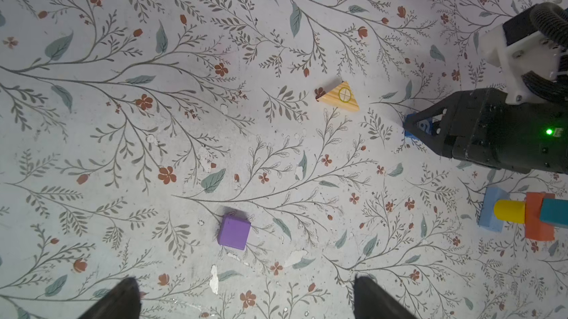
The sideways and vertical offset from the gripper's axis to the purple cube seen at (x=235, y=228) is 1.3 cm to the left and 8.5 cm down.
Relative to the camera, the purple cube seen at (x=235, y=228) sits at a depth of 24.9 cm.
